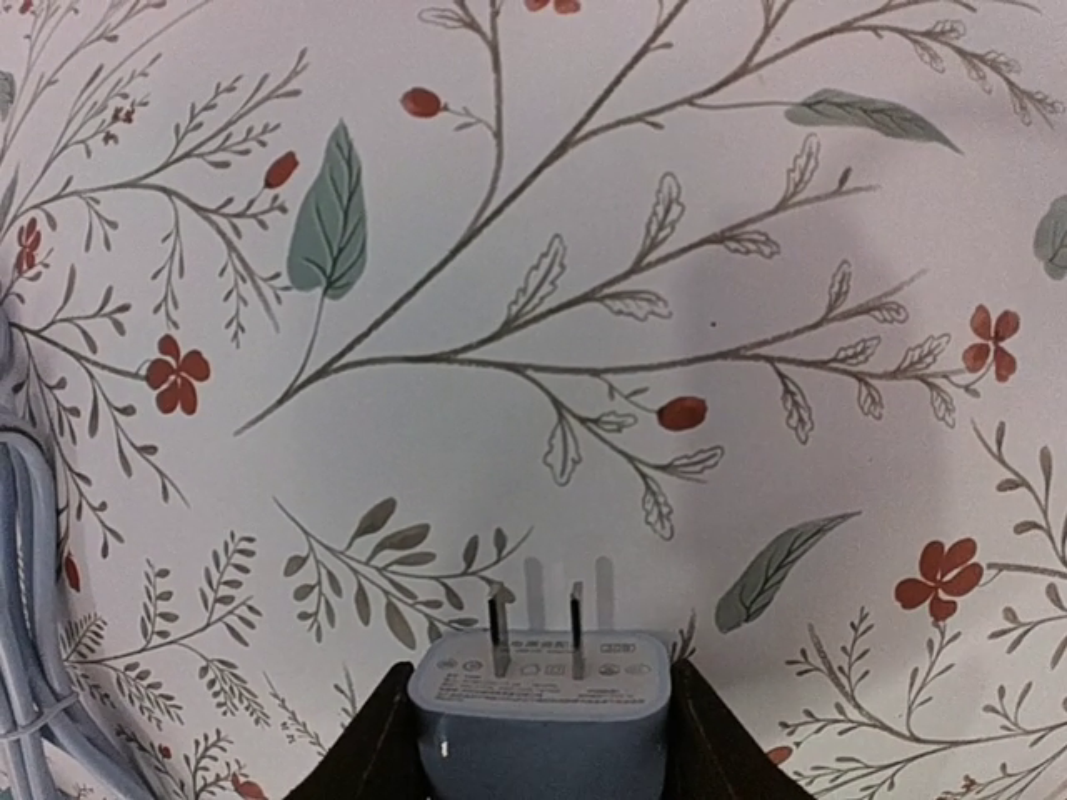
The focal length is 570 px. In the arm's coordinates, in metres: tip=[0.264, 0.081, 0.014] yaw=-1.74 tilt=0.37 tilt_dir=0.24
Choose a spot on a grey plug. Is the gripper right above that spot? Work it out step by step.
Grey plug: pixel (537, 697)
Where the gripper would land: (542, 689)
Gap right in the picture ≈ 0.002 m
Gap up in the picture ≈ 0.008 m
Picture right, in the arm's axes = (cos(yaw), sin(yaw)) = (cos(-1.74), sin(-1.74)) = (-0.168, -0.986)
Picture up, in the arm's axes = (-sin(yaw), cos(yaw)) = (0.986, -0.168)
Move = gap right * picture right + gap up * picture up = 0.002 * (-0.168, -0.986) + 0.008 * (0.986, -0.168) = (0.008, -0.003) m
Goal = tip + move = (0.264, 0.081) + (0.008, -0.003) = (0.272, 0.078) m
Length of the move = sqrt(0.008^2 + (-0.003)^2) = 0.009 m
Lined up (within 0.02 m)? 0.009 < 0.02, so yes
